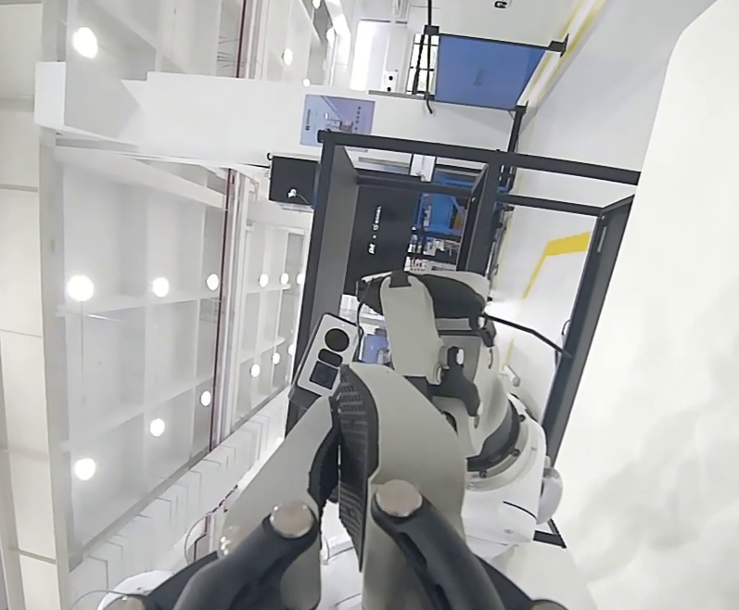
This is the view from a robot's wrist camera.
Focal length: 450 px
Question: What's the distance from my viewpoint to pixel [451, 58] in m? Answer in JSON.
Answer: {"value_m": 4.10}

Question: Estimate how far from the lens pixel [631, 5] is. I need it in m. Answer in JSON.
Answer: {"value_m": 2.58}

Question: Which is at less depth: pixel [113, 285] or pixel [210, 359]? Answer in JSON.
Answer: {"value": "pixel [113, 285]"}

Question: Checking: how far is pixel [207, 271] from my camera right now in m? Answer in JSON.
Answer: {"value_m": 4.77}

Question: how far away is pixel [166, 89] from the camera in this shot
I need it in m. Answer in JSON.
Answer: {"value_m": 3.38}

